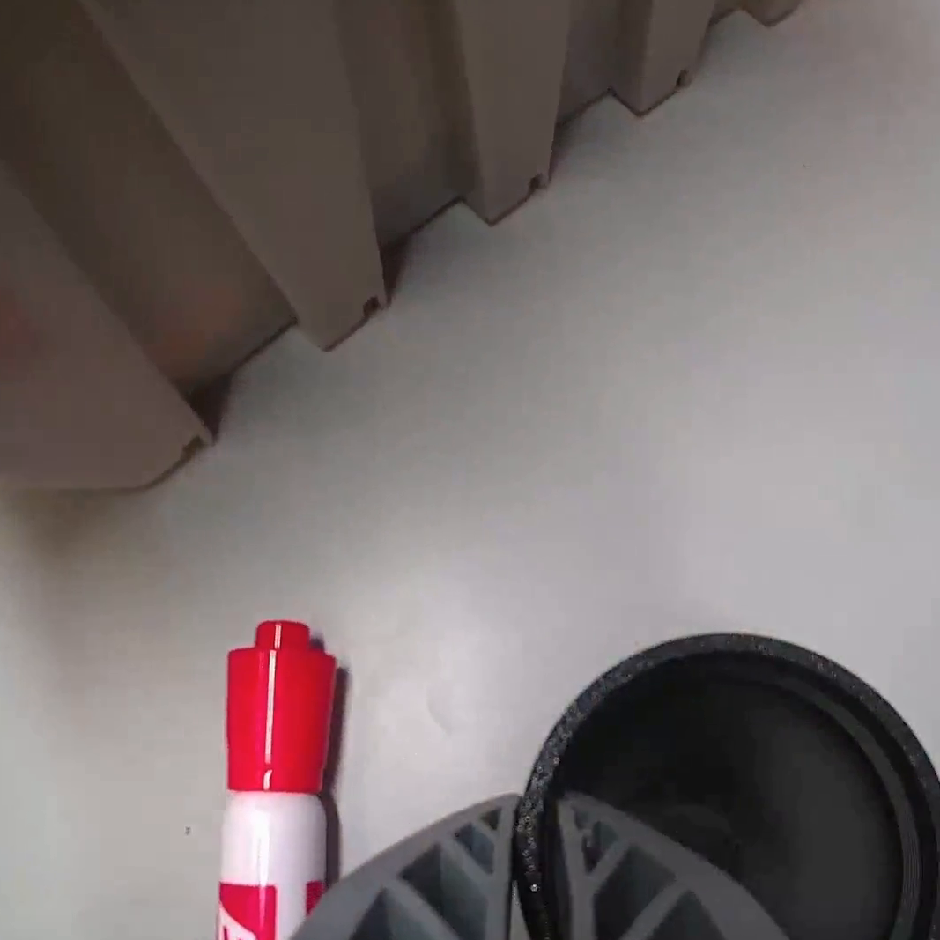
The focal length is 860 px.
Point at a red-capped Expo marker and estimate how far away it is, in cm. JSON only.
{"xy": [280, 677], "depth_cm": 13.7}
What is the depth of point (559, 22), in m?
0.14
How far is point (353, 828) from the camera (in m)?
0.15
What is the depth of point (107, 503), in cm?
16.1
